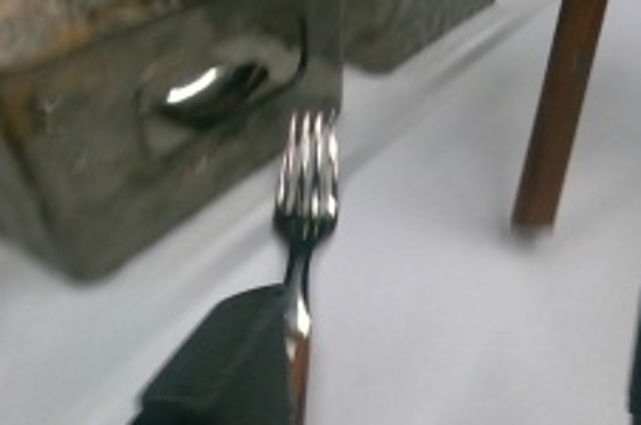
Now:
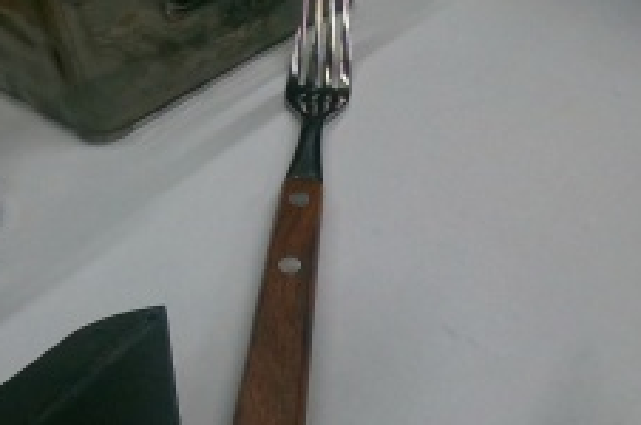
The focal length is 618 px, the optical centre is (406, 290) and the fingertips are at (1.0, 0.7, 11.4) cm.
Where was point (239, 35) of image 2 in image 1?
[228, 159]
